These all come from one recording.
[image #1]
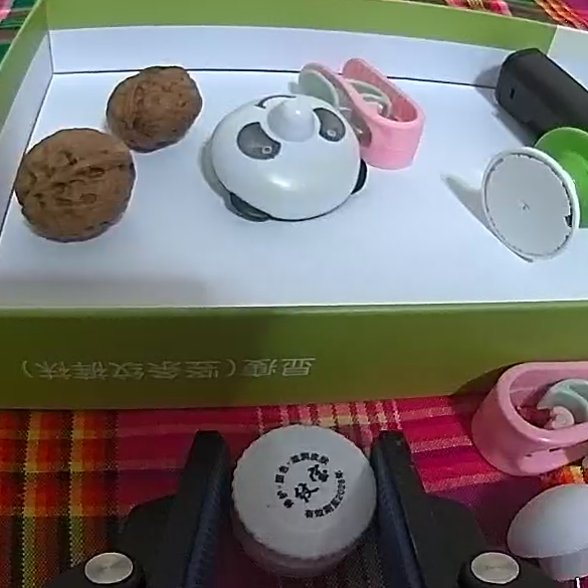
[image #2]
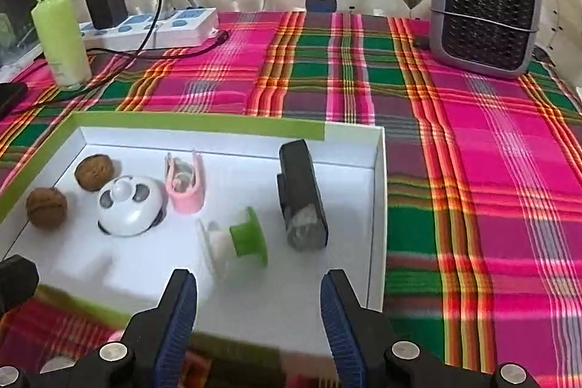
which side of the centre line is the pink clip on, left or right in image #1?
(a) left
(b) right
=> b
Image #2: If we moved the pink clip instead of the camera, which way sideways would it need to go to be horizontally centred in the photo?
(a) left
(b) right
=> b
